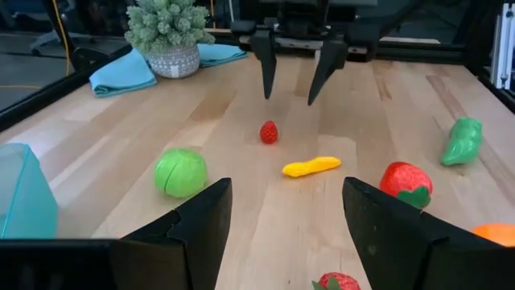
[INFO] the green cabbage-like ball at (x=181, y=168) breadth: 48 mm
[INFO] depth at the green cabbage-like ball at (x=181, y=168): 242 mm
